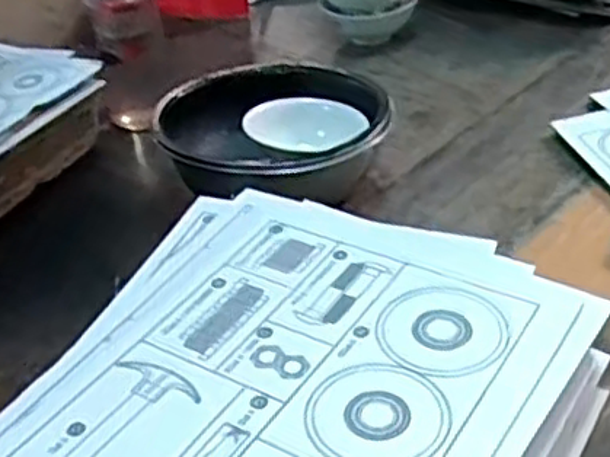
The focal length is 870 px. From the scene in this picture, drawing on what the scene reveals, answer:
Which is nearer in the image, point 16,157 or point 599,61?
point 16,157

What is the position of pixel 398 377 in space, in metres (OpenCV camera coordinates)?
(0.051, 0.081, 0.473)

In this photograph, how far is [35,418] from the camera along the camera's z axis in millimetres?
475

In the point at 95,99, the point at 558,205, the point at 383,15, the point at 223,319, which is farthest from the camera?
the point at 383,15

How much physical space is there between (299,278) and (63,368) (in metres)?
0.153

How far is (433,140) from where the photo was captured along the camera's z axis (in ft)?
3.356

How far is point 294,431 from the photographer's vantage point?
44.9 cm

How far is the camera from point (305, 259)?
57.0 cm

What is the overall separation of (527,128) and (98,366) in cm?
66.3

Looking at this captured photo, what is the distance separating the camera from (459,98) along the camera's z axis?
3.611 feet

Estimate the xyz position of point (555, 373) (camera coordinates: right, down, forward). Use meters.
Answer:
(0.135, 0.078, 0.469)

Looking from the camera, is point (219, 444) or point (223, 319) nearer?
point (219, 444)

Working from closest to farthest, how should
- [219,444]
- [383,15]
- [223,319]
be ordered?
[219,444]
[223,319]
[383,15]

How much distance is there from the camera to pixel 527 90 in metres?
1.088

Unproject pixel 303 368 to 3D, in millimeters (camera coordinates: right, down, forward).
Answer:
(-1, 78, 485)

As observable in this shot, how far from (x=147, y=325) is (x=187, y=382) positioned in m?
0.063

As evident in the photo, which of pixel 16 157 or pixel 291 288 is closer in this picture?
pixel 291 288

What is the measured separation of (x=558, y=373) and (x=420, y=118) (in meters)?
0.633

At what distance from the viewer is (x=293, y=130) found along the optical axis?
94.5cm

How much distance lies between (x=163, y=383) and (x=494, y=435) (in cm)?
18.2

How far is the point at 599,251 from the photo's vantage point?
80.3 cm

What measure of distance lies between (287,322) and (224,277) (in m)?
0.065

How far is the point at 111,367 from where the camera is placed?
502 mm
